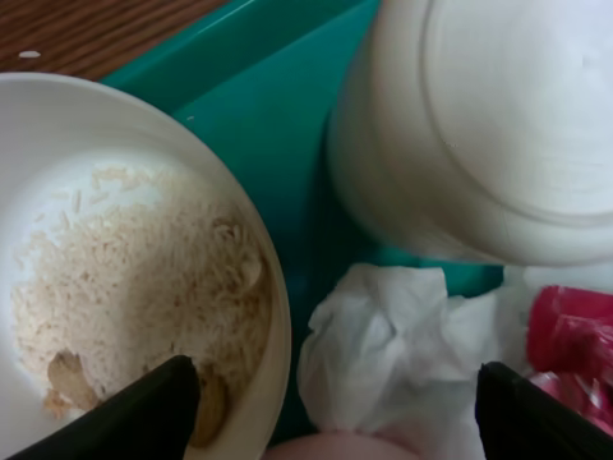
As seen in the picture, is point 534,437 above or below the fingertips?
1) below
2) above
1
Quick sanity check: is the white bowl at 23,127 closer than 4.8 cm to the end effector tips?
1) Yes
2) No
2
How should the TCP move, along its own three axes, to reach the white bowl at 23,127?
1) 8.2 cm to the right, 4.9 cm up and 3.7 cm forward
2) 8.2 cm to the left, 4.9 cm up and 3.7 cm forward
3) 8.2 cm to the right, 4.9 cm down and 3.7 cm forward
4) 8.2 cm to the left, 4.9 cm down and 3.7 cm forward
2
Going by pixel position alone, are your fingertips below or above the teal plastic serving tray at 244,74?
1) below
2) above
1
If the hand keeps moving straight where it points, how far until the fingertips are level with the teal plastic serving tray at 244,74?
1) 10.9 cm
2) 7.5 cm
2
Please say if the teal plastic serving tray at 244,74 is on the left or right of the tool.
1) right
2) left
2
